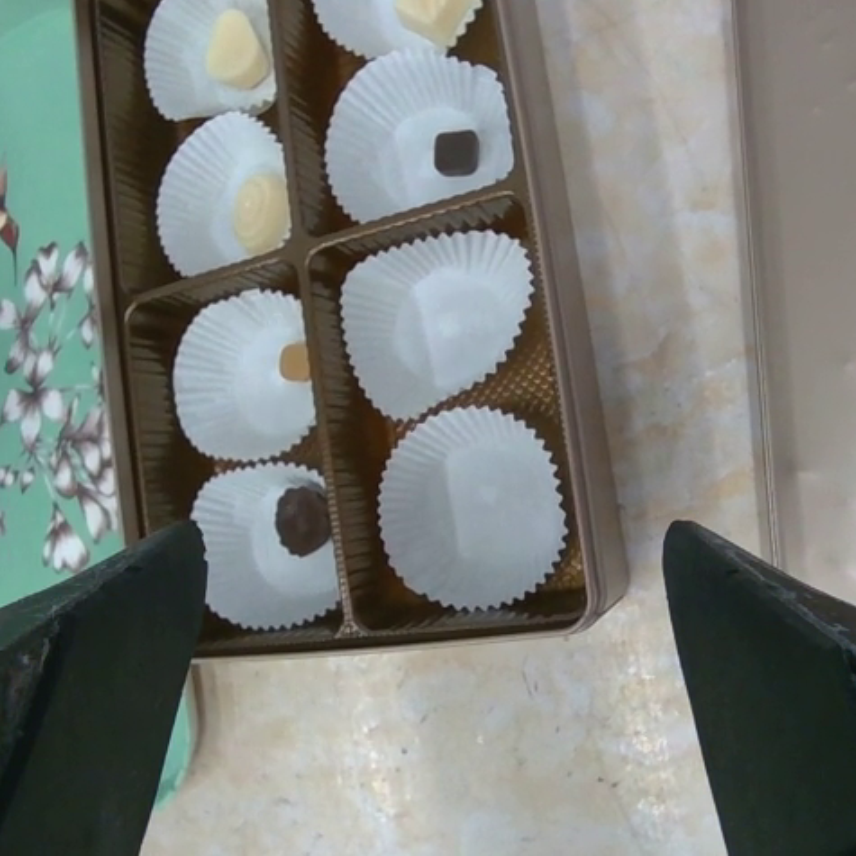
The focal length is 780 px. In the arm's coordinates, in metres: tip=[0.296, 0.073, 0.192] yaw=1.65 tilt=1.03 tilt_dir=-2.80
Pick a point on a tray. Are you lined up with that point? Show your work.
Tray: pixel (154, 323)
Where the gripper would land if lowered straight down: (584, 526)
Error right in the picture ≈ -0.199 m
Error up in the picture ≈ 0.089 m
Picture right, in the arm's axes = (cos(yaw), sin(yaw)) = (cos(1.65), sin(1.65)) = (-0.079, 0.997)
Picture up, in the arm's axes = (-sin(yaw), cos(yaw)) = (-0.997, -0.079)
Move = error right × picture right + error up × picture up = -0.199 × (-0.079, 0.997) + 0.089 × (-0.997, -0.079) = (-0.073, -0.205) m
New position = tip + move = (0.296, 0.073) + (-0.073, -0.205) = (0.223, -0.132) m
Distance to move = √((-0.073)² + (-0.205)²) = 0.218 m
Lined up (within 0.02 m)? 0.218 ≥ 0.02, so no
